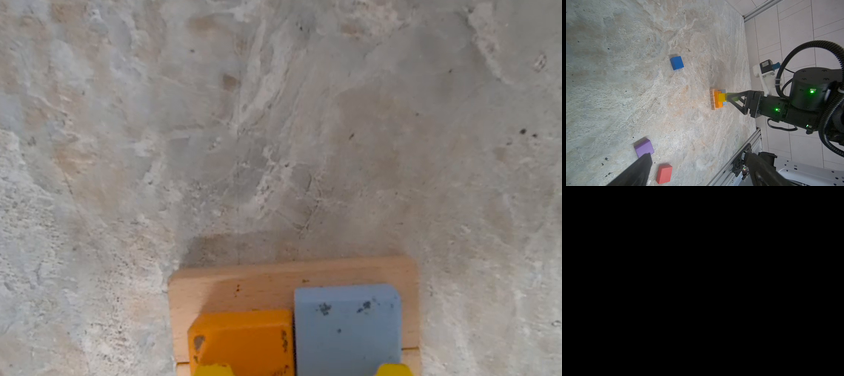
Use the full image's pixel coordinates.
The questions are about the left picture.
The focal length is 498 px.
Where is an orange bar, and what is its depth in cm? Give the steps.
Position in the image: (241, 341)
Edge pixels: (188, 350), (293, 350)
Apparent span = 293 − 188 = 105 px
Actual span ≈ 2.9 cm
Distance from the camera = focal length × actual span ÷ apparent span = 498 × 2.9 ÷ 105 = 13.8 cm
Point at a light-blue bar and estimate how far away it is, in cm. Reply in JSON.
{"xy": [344, 333], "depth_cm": 13.6}
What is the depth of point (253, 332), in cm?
13.6
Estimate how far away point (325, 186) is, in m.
0.159
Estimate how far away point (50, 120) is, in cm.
15.5
